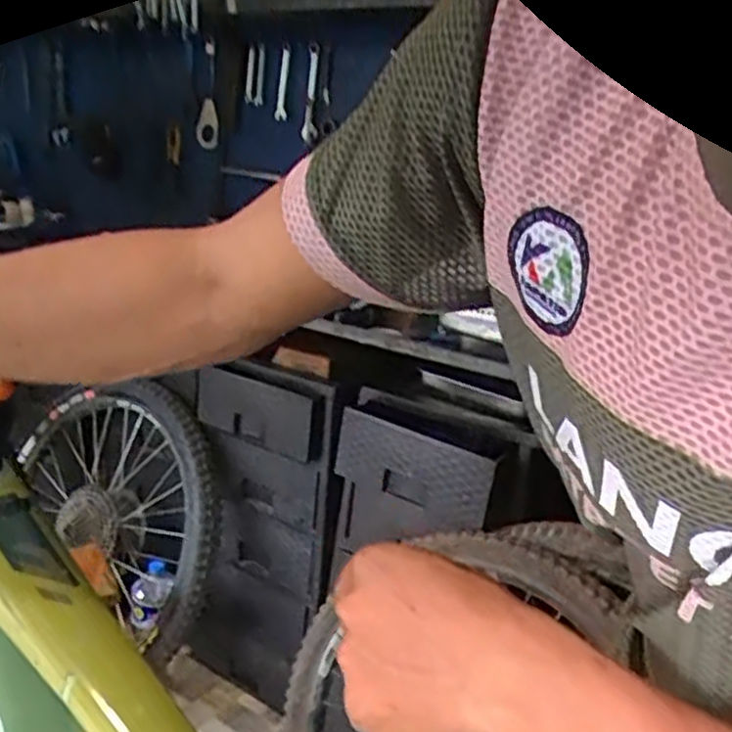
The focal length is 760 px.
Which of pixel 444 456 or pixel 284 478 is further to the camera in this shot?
pixel 284 478

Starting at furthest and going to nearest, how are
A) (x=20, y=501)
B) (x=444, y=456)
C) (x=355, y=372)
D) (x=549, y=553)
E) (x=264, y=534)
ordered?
(x=264, y=534) > (x=355, y=372) > (x=444, y=456) > (x=549, y=553) > (x=20, y=501)

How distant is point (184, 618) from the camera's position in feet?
4.724

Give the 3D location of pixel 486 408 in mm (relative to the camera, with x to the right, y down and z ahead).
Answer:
(203, 71, 1272)

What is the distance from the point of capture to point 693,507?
0.838 feet

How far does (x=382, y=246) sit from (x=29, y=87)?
2211 millimetres

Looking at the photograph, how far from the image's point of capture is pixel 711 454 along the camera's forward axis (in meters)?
0.235

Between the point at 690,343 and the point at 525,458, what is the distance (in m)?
1.004

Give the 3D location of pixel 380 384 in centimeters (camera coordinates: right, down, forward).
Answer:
(2.6, 3.3, 139.0)

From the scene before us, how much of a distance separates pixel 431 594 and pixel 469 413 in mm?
928

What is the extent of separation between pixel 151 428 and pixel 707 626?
1.486m

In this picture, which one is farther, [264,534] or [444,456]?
[264,534]

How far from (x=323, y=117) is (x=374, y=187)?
4.680 feet

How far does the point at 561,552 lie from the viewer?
1.095 meters

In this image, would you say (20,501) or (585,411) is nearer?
(585,411)

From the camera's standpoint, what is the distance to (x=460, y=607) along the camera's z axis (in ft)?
1.118

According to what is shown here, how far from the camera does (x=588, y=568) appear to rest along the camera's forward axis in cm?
107.0

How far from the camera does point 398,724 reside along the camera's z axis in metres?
0.332

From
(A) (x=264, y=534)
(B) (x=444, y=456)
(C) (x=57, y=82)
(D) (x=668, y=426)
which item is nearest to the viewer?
(D) (x=668, y=426)

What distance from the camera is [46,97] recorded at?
216.4cm

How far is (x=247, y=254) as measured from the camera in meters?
0.426

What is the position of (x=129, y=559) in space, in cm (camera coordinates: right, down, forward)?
(-49.3, 40.3, 158.4)

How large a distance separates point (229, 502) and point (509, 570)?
62.7 cm
